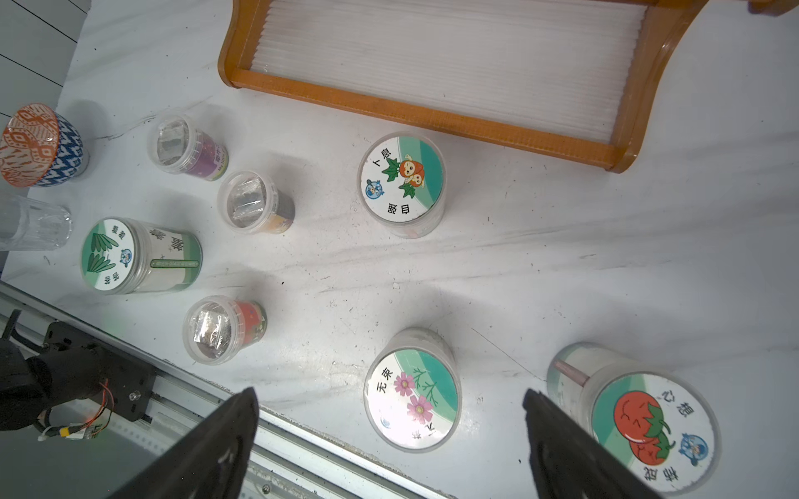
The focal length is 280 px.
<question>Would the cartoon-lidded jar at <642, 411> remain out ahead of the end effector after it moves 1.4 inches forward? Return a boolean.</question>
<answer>true</answer>
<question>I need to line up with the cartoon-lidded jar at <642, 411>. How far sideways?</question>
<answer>right by 18.4 centimetres</answer>
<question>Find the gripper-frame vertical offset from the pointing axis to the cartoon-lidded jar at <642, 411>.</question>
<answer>down by 10.1 centimetres</answer>
